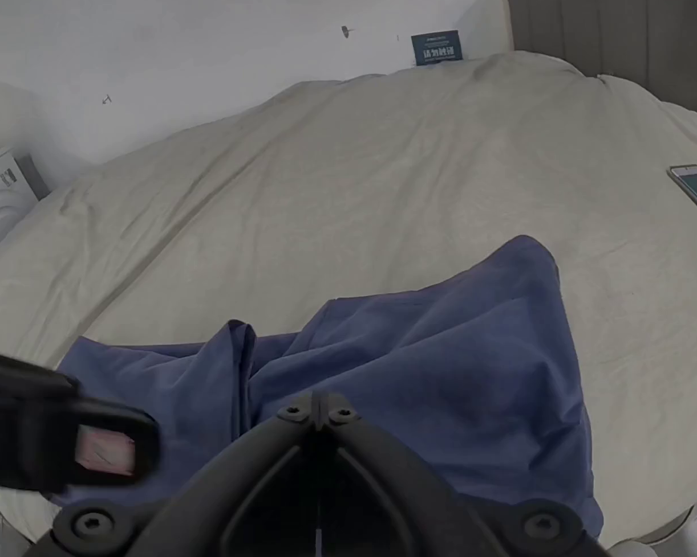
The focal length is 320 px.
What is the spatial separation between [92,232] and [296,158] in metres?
0.417

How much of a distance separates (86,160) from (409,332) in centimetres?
161.5

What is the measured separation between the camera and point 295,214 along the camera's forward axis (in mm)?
371

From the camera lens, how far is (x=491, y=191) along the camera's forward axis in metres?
0.314

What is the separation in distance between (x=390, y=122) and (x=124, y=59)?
43.86 inches

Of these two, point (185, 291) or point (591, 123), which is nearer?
point (185, 291)

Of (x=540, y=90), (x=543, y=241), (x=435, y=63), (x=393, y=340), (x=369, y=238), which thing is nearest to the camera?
(x=393, y=340)

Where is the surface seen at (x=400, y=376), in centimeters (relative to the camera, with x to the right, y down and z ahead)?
(2.5, 4.6, 14.8)

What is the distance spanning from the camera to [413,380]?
144mm

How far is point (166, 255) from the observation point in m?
0.369

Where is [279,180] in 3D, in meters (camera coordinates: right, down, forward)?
(-0.098, -0.141, 0.442)

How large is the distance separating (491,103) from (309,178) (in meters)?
0.351

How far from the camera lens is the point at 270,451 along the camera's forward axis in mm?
72

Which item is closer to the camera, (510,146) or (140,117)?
(510,146)

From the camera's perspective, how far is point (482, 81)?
59.0cm

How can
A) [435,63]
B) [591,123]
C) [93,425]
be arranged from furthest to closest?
[435,63] → [591,123] → [93,425]

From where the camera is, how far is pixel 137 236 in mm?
422

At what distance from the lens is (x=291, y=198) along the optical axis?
39.7 centimetres

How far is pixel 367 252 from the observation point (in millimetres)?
297

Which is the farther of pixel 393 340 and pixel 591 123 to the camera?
pixel 591 123

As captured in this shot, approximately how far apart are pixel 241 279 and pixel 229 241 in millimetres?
76

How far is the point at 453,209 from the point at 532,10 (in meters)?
0.895

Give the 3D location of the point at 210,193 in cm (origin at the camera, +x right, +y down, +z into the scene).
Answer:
(-21.0, -12.9, 45.3)
